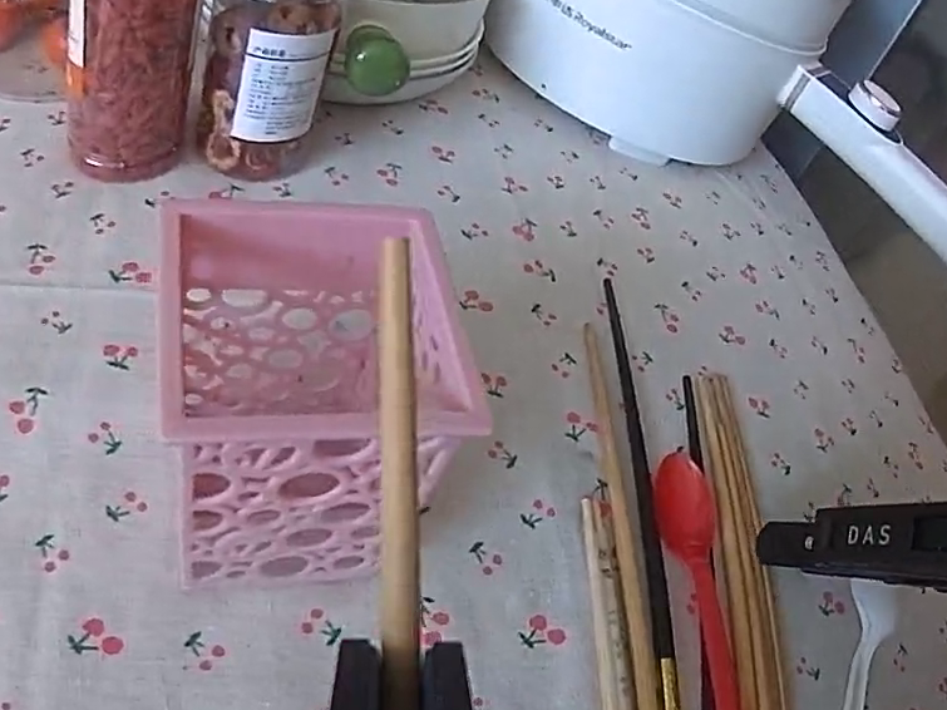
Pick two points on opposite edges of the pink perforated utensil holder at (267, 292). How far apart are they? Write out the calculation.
Physical size ≈ 7.5 cm
Edge pixels: (159, 393), (480, 384)
Apparent size = sqrt((480 - 159)^2 + (393 - 384)^2) = 321 px
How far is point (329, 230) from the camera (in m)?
0.207
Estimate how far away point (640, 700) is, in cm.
25.7
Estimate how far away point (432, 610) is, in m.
0.261
